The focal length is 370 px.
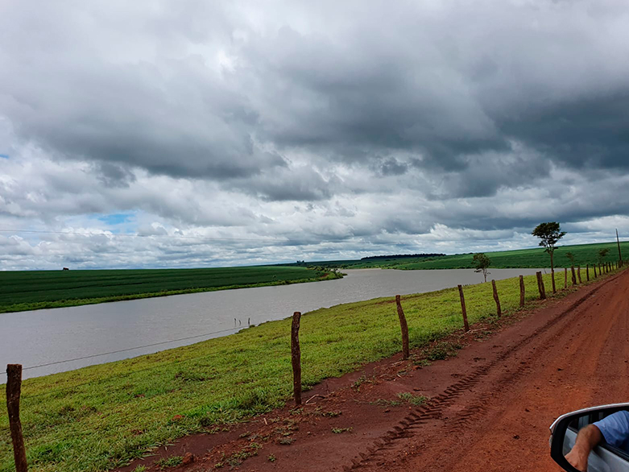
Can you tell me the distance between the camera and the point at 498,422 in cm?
731

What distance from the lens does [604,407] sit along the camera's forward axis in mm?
2372

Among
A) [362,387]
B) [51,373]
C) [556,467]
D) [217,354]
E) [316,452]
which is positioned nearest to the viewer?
[556,467]

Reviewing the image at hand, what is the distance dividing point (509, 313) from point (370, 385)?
46.6ft

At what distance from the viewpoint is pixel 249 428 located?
27.6ft

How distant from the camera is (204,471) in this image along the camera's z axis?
6.58 meters

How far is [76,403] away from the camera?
14.0 meters

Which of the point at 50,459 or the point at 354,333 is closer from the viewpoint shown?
the point at 50,459

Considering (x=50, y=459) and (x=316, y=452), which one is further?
(x=50, y=459)

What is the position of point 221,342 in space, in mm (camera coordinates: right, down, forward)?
(-6830, 7850, 27135)

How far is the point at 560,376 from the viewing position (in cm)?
989

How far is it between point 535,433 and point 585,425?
5.18 meters

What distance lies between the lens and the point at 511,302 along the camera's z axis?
25.7 m

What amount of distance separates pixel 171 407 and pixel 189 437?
129 inches

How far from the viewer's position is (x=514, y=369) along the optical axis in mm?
10866

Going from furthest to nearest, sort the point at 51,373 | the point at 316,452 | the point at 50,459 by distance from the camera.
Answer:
the point at 51,373
the point at 50,459
the point at 316,452

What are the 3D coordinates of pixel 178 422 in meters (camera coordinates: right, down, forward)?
(-3.35, 4.60, 9.13)

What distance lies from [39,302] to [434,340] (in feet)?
272

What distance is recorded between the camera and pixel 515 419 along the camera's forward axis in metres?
7.40

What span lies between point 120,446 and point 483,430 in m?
7.47

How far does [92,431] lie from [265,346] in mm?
11251

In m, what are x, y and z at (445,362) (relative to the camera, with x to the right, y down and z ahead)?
(4.49, 4.33, 12.67)
